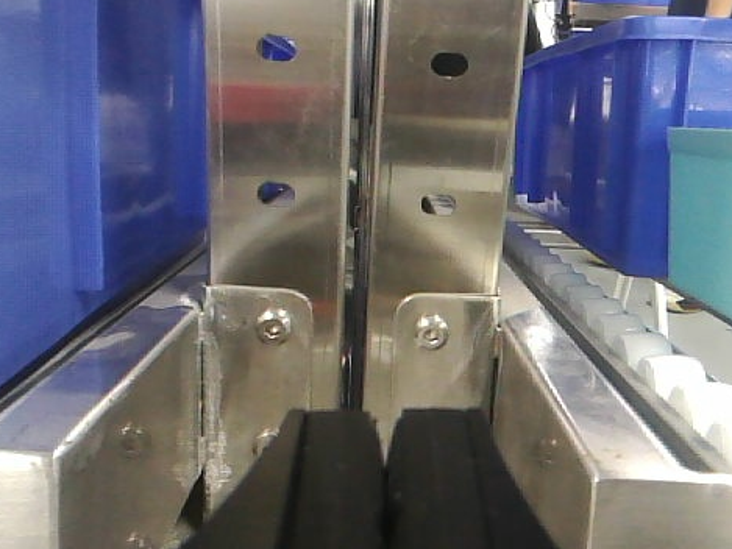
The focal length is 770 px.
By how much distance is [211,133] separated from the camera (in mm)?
258

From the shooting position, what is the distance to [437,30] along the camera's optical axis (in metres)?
0.249

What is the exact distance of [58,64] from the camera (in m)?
0.288

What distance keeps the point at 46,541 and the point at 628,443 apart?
0.137m

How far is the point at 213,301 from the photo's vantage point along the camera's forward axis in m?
0.275

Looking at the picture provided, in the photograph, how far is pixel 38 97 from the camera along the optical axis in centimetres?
27.4

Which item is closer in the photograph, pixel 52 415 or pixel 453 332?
pixel 52 415

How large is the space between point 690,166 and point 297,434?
461mm

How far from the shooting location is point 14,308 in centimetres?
26.6

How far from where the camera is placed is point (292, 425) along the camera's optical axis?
4.08 inches

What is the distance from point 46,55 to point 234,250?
9.9 centimetres

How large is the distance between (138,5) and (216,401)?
0.198 m

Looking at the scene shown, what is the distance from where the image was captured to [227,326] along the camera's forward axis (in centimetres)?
27.9

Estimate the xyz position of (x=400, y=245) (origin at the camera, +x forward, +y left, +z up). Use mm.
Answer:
(275, -12, 10)

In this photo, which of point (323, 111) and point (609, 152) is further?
point (609, 152)

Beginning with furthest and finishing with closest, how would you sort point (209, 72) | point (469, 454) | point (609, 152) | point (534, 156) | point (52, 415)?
point (534, 156), point (609, 152), point (209, 72), point (52, 415), point (469, 454)

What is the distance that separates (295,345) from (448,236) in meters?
0.068

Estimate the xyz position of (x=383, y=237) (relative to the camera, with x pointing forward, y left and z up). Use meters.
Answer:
(0.275, -0.006, 0.013)

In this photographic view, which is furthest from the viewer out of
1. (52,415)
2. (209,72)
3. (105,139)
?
(105,139)

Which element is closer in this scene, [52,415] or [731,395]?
[52,415]

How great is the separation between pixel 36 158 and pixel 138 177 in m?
0.103

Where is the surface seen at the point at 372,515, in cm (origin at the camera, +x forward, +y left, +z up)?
(8.4, -0.1, -2.6)

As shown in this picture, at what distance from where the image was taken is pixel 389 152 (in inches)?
10.45
